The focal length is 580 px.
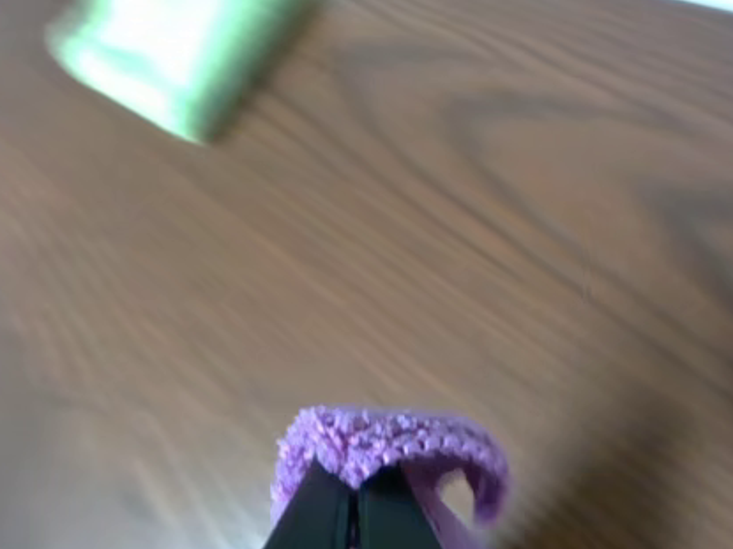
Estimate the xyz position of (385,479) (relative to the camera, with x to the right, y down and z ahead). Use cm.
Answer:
(0.3, 2.8, 7.8)

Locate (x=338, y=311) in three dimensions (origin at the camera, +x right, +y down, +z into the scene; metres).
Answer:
(-0.013, 0.018, 0.271)

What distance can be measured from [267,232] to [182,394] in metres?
0.09

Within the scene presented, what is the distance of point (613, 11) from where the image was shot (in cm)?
28.6

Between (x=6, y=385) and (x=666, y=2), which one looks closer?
(x=666, y=2)

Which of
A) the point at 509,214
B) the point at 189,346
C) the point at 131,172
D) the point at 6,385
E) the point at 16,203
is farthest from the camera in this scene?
the point at 16,203

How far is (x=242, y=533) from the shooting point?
24.3 cm

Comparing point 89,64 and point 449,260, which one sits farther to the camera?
point 89,64

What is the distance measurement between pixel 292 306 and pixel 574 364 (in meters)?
0.13

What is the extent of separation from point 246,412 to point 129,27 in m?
0.28

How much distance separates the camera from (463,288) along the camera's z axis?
0.833ft

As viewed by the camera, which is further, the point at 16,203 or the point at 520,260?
the point at 16,203

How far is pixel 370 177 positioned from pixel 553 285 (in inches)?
4.31

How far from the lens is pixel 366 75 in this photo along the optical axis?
0.33 metres

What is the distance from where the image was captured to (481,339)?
24.2cm

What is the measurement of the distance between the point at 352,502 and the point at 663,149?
0.756 ft

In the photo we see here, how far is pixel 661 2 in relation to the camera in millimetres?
279

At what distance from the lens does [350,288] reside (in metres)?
0.27

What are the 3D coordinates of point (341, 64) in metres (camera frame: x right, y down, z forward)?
(-0.015, -0.124, 0.339)

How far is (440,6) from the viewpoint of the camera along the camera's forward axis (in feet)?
1.08

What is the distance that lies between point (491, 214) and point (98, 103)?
312mm

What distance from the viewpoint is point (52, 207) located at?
1.258ft

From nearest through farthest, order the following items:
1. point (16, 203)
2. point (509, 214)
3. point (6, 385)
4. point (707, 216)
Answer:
1. point (707, 216)
2. point (509, 214)
3. point (6, 385)
4. point (16, 203)
